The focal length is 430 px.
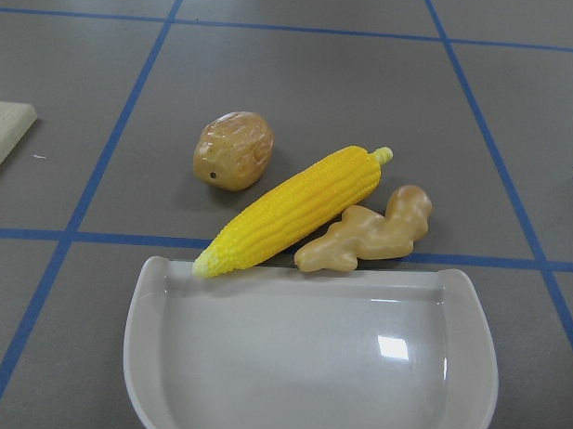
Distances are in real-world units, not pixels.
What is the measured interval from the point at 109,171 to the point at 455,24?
55.2 cm

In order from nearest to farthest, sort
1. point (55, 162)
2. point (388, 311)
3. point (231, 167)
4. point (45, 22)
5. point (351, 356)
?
1. point (351, 356)
2. point (388, 311)
3. point (231, 167)
4. point (55, 162)
5. point (45, 22)

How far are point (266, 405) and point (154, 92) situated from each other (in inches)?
14.53

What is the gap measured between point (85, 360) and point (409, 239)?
0.814ft

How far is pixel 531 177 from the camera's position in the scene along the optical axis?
1.416 ft

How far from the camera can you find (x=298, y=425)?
0.865 ft

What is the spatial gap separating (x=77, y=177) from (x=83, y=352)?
0.18 meters

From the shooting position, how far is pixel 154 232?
1.183 ft

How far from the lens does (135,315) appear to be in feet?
0.96

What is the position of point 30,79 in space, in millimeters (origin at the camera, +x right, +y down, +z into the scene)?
(-294, -155, 498)

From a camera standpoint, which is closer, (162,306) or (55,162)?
(162,306)

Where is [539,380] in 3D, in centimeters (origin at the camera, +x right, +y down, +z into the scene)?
(17.2, 11.3, 29.1)

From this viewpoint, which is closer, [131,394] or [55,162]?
[131,394]

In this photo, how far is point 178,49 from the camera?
0.56m

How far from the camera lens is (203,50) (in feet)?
1.85

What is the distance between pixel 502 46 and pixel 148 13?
1.679ft

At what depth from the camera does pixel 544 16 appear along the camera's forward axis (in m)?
0.70

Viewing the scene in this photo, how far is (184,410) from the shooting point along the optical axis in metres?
0.27

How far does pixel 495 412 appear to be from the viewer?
27.5cm

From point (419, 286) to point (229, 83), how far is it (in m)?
0.33

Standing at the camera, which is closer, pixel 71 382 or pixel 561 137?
pixel 71 382

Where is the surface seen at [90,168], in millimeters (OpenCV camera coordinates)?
(-184, -43, 407)

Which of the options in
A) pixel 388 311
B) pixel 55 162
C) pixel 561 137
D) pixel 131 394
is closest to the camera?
pixel 131 394
